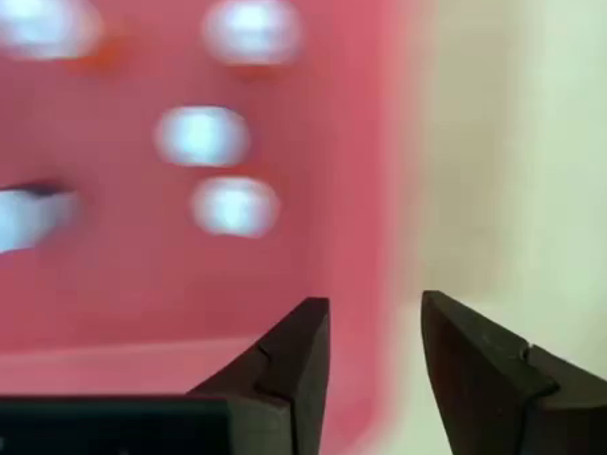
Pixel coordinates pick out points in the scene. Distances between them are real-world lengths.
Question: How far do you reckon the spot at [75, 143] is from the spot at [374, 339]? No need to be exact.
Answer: Estimated: 14 centimeters.

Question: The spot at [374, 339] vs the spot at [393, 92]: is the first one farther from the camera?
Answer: yes

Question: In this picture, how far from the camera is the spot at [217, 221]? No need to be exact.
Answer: About 17 centimeters from the camera.

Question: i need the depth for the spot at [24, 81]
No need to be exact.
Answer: It's about 15 centimeters away.

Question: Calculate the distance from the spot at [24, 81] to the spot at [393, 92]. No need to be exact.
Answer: Around 13 centimeters, point to point.

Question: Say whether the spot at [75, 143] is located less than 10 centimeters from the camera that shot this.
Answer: no

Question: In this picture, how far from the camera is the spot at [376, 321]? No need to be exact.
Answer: Its depth is about 19 centimeters.

